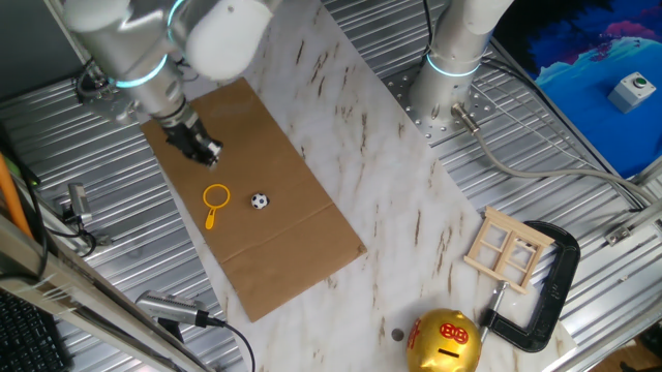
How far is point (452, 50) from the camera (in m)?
1.015
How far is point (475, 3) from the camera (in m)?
0.884
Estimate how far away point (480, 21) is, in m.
0.933
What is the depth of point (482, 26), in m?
0.951
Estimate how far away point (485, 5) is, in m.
0.894
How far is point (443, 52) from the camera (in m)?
1.034
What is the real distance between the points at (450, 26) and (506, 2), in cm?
11.4
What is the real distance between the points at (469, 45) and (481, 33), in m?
0.036
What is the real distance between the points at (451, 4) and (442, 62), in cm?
14.0
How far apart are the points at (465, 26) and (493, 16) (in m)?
0.055
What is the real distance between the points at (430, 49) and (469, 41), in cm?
10.5
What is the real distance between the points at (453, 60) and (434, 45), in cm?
5.2
